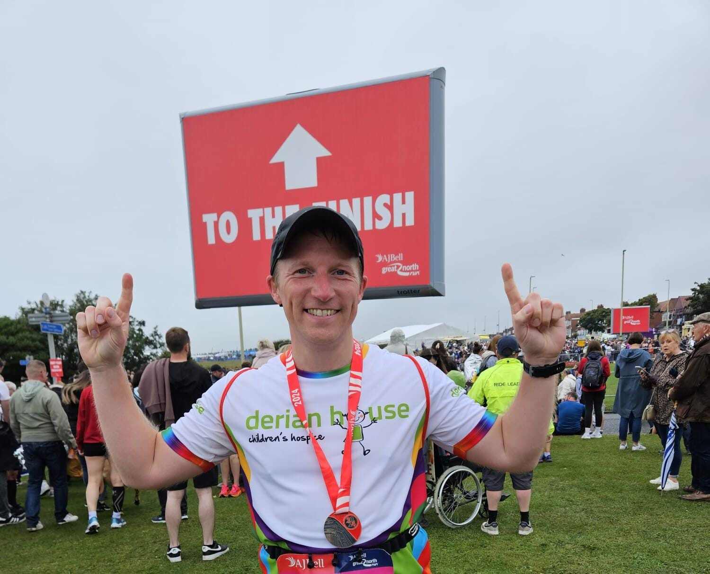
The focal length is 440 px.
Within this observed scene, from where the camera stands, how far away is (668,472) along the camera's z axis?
5.45 m

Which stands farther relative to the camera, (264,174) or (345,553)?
(264,174)

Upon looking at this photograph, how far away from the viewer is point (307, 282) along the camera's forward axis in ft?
4.69

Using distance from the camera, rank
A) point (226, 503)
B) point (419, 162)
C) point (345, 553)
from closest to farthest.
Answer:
point (345, 553) → point (419, 162) → point (226, 503)

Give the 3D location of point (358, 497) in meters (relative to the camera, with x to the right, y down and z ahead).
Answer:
(0.01, 0.62, 1.31)

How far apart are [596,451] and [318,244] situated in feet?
27.1

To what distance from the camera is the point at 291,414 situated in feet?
4.64

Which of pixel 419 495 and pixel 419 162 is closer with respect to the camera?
pixel 419 495

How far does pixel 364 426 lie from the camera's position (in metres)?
1.39

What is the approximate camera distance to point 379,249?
4258 millimetres

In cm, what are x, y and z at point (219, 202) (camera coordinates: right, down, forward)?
(-144, -90, 472)

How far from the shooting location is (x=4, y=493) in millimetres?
6055

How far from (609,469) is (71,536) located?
24.2ft

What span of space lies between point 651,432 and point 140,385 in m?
9.06

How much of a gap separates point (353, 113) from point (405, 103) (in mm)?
517

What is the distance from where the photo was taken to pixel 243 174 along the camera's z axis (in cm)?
465

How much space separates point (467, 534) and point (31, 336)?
45.1m

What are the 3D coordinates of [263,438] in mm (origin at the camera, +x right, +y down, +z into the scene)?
(-292, 483, 1409)

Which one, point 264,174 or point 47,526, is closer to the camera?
point 264,174

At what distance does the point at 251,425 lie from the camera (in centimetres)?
143

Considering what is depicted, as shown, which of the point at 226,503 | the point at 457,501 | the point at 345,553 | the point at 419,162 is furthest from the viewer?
the point at 226,503

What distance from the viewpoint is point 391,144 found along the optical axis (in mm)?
4172

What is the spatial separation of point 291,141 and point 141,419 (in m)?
3.52
